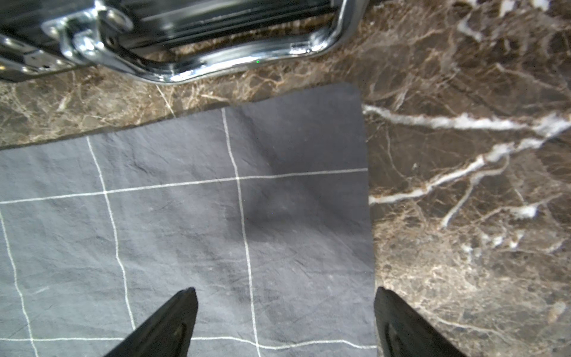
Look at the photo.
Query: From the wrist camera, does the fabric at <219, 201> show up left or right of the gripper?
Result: Left, as far as I can tell.
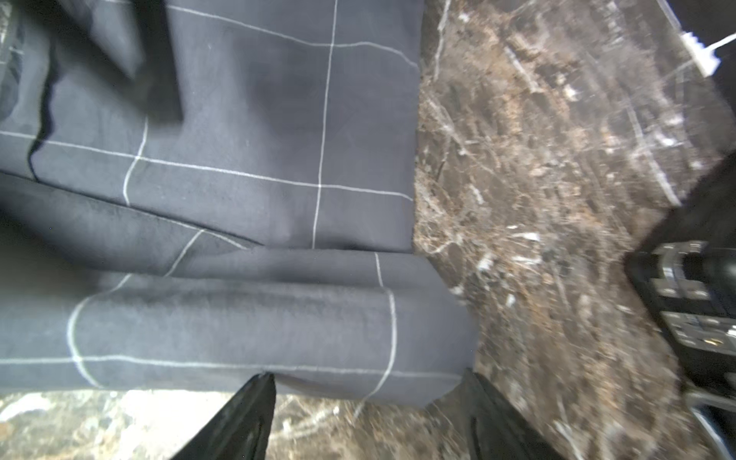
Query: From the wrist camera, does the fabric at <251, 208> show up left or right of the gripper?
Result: Left, as far as I can tell.
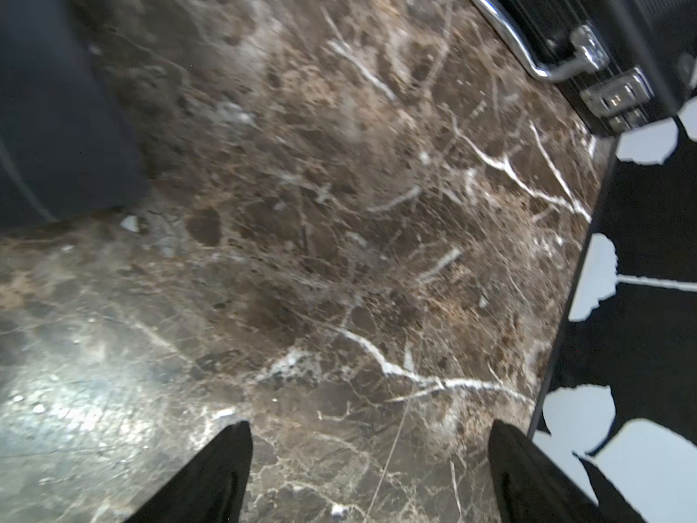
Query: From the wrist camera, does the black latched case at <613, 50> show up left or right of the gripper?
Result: Right, as far as I can tell.
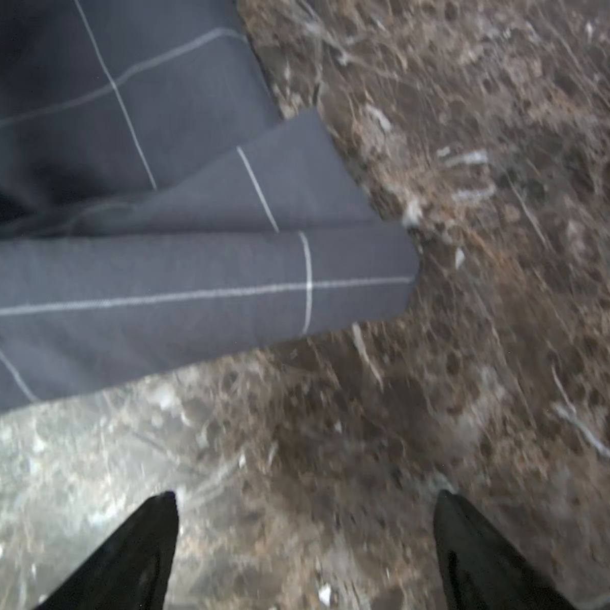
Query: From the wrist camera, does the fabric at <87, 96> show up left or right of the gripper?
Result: Left, as far as I can tell.
